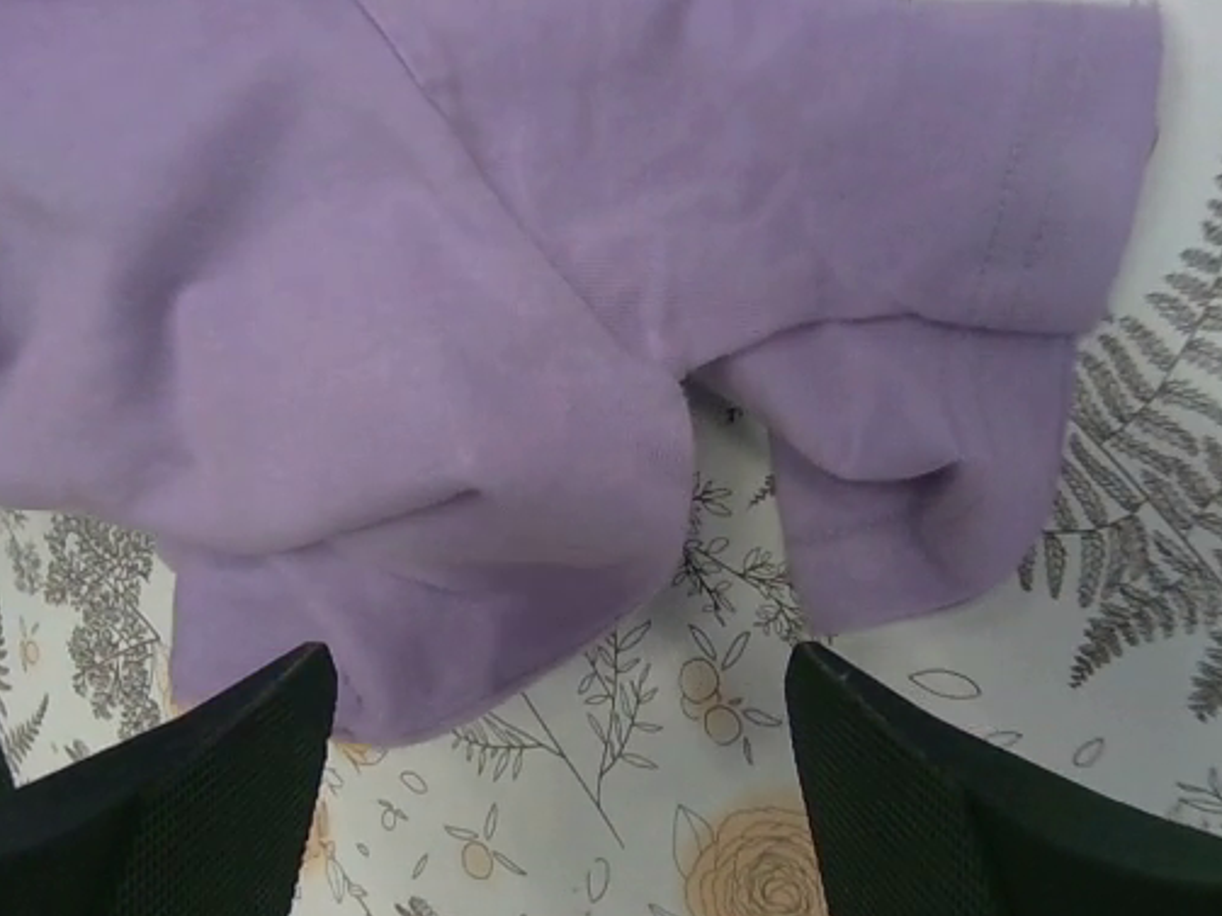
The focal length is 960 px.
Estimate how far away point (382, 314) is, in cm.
13.6
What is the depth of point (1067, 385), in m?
0.165
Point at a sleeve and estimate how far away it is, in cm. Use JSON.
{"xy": [747, 154], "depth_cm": 15.2}
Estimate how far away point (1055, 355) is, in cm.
16.5
